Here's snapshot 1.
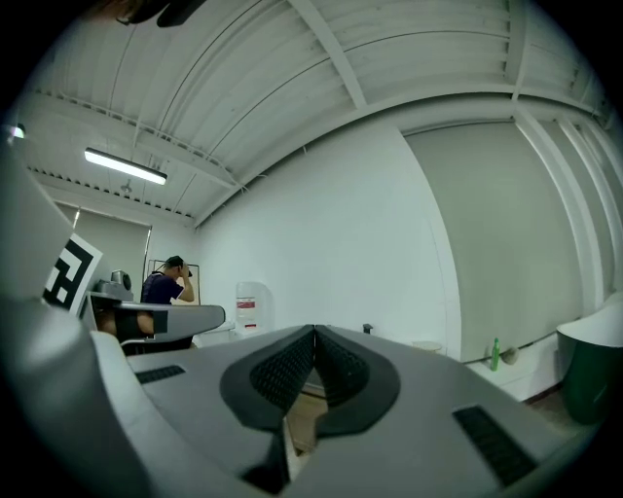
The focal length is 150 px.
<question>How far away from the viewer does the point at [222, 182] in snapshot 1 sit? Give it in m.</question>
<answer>It's roughly 1.80 meters from the lens.</answer>
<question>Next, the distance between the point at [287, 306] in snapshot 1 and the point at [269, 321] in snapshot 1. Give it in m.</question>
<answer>Straight line: 0.27 meters.</answer>
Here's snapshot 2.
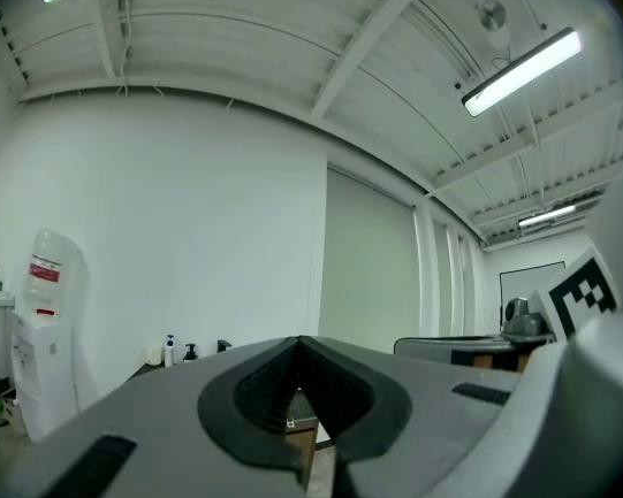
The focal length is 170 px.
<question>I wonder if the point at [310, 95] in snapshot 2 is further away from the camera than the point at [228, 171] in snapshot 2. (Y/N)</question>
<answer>Y</answer>
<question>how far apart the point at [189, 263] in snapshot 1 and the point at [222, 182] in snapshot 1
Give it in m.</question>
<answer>They're about 2.08 meters apart.</answer>
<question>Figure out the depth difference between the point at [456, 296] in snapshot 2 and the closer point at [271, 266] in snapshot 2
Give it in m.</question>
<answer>My estimate is 1.29 meters.</answer>
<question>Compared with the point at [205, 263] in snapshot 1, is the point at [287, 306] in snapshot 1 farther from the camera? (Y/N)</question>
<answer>N</answer>
